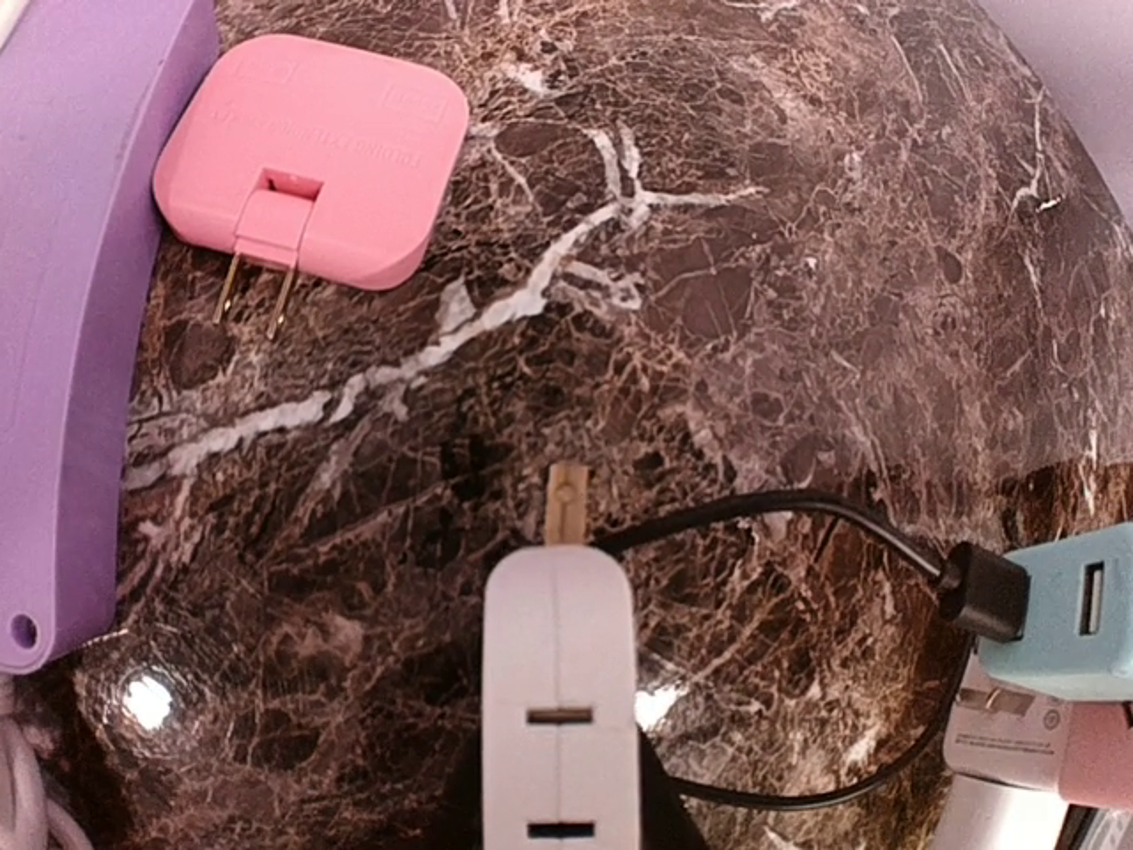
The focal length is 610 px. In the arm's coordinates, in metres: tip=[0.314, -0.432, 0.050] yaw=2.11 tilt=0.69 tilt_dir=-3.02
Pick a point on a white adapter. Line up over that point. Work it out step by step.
White adapter: at (560, 656)
Spot straight below the gripper: (565, 749)
Error right in the image ≈ -0.007 m
Error up in the image ≈ 0.020 m
Image right, in the arm's axes = (cos(yaw), sin(yaw)) = (cos(2.11), sin(2.11)) = (-0.513, 0.858)
Image up, in the arm's axes = (-sin(yaw), cos(yaw)) = (-0.858, -0.513)
Move = error right × image right + error up × image up = -0.007 × (-0.513, 0.858) + 0.020 × (-0.858, -0.513) = (-0.014, -0.016) m
Goal = tip + move = (0.314, -0.432) + (-0.014, -0.016) = (0.300, -0.448) m
Length of the move = √((-0.014)² + (-0.016)²) = 0.021 m
Already lined up (within 0.02 m)? 0.021 ≥ 0.02, so no
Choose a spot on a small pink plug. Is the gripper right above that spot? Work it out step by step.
Small pink plug: at (308, 160)
Spot straight below the gripper: (565, 749)
Error right in the image ≈ -0.050 m
Error up in the image ≈ 0.114 m
Image right, in the arm's axes = (cos(yaw), sin(yaw)) = (cos(2.11), sin(2.11)) = (-0.513, 0.858)
Image up, in the arm's axes = (-sin(yaw), cos(yaw)) = (-0.858, -0.513)
Move = error right × image right + error up × image up = -0.050 × (-0.513, 0.858) + 0.114 × (-0.858, -0.513) = (-0.072, -0.101) m
Goal = tip + move = (0.314, -0.432) + (-0.072, -0.101) = (0.242, -0.533) m
Length of the move = √((-0.072)² + (-0.101)²) = 0.124 m
Lined up (within 0.02 m)? 0.124 ≥ 0.02, so no
